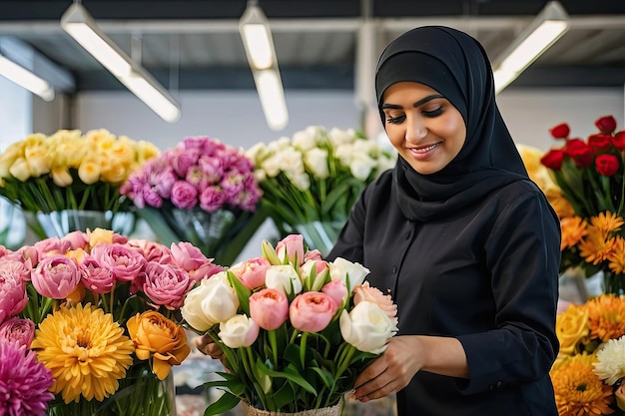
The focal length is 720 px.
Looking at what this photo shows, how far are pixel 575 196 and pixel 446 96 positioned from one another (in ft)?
2.22

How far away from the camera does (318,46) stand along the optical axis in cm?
804

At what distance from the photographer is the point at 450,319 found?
4.00 ft

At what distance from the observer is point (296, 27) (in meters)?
6.25

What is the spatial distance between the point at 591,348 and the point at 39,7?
5.96m

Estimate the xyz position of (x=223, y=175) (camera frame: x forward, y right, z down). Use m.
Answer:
(1.84, -0.23, -0.08)

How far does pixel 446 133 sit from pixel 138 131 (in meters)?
8.33

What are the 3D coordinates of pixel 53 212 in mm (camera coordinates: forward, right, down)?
(1830, -663, 13)

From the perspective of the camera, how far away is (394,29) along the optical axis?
6.31 meters

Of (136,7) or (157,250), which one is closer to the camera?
(157,250)

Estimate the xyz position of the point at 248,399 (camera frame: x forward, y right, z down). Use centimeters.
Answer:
(96, -9, 26)

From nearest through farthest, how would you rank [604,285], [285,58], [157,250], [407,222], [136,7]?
[157,250] < [407,222] < [604,285] < [136,7] < [285,58]

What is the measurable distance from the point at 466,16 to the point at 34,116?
497 cm

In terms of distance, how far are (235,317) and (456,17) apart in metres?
5.72

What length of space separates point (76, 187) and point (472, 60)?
1058 mm

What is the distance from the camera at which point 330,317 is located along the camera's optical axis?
2.86ft

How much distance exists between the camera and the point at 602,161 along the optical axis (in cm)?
159

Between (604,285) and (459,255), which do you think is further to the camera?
(604,285)

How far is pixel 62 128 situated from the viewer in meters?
8.77

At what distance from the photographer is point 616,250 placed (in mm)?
1560

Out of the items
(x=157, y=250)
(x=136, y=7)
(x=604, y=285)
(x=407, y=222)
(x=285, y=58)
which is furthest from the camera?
(x=285, y=58)

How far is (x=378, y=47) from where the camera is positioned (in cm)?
639

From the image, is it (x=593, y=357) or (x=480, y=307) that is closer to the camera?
(x=480, y=307)
